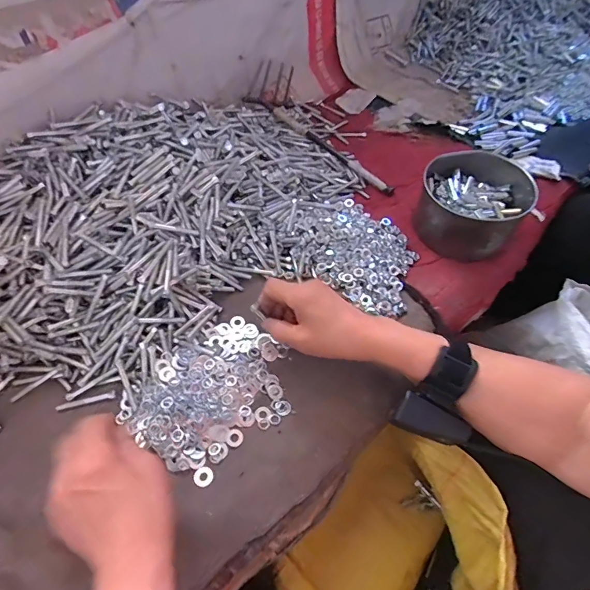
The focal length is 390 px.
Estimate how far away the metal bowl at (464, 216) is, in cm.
54.0
